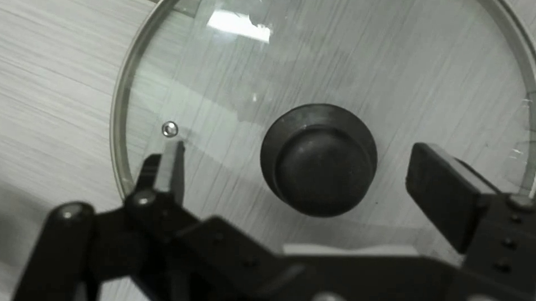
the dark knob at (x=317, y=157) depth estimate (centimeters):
20.7
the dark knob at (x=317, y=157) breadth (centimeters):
5.9
